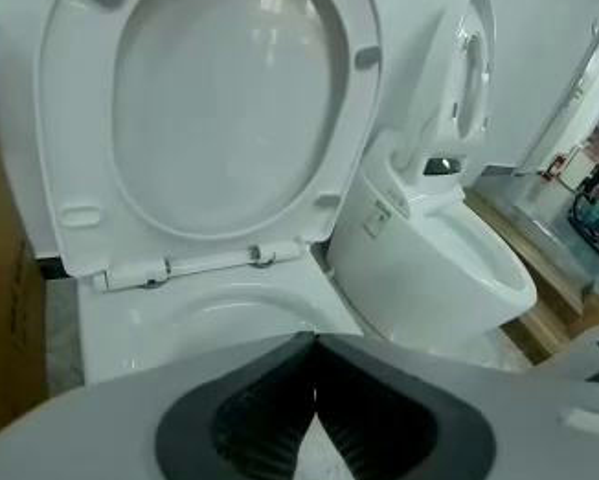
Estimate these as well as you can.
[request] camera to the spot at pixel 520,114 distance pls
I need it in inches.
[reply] 53.3in
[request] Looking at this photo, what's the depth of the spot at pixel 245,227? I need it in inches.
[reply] 13.8in
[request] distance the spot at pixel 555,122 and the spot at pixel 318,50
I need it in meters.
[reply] 2.961m
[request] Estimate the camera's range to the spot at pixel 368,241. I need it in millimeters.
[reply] 788mm
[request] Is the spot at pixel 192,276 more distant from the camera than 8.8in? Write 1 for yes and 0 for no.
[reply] 1
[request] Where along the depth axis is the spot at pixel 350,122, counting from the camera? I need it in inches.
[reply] 12.3in
